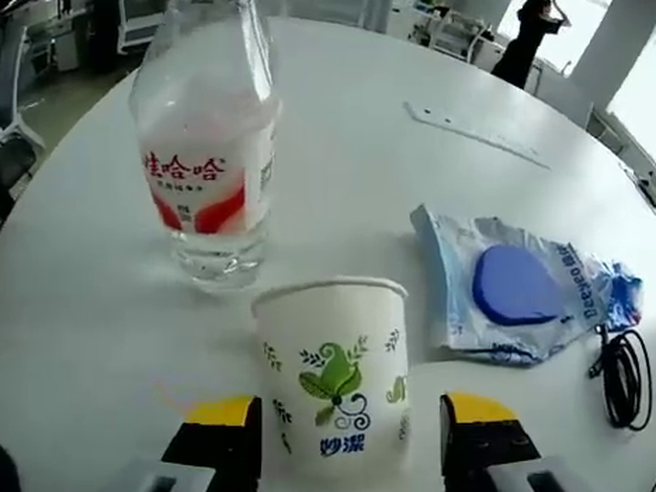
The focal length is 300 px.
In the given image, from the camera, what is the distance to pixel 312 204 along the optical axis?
227 mm

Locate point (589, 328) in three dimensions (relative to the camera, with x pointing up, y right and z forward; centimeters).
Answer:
(-7.3, 24.5, 19.1)

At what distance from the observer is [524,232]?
244 millimetres

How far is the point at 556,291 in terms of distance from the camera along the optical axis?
0.21 m

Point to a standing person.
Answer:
[533, 34]

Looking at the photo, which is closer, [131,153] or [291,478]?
[291,478]

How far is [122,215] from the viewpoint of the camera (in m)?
0.19

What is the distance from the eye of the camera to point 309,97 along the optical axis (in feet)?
1.12

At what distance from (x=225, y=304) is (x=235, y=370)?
4.0cm

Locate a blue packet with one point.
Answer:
(519, 286)

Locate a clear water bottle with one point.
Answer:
[210,115]

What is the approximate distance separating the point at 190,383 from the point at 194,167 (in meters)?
0.11

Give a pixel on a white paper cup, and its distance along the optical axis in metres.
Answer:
(333, 377), 0.096 metres

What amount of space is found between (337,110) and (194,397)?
0.32 m

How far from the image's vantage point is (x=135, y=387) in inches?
4.91

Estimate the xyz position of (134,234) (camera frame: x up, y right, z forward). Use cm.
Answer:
(1.1, -14.0, 18.2)

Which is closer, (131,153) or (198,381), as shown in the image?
(198,381)

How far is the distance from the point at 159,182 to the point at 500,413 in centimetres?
14.1

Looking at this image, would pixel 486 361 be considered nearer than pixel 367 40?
Yes

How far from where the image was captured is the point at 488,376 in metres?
0.17

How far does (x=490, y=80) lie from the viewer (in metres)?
0.71
